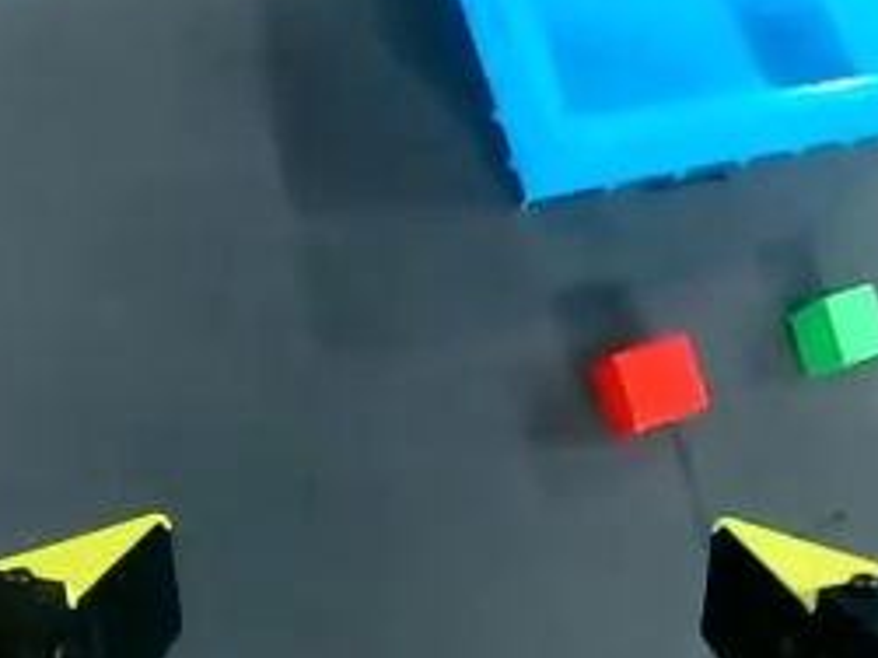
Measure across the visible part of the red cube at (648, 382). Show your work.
Physical span ≈ 3.1 cm
Endpoints: (636, 345), (663, 428)
Span in pixels = √((663 − 636)² + (428 − 345)²) = 87 px
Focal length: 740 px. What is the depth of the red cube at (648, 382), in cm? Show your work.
Depth = focal length × physical span / span in pixels = 740 × 3.1 / 87 = 26.4 cm
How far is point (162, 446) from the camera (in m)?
0.26
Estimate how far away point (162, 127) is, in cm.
29.9
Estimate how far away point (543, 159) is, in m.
0.26
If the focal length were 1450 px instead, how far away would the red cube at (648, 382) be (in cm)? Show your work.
Depth = focal length × physical span / span in pixels = 1450 × 3.1 / 87 = 51.7 cm
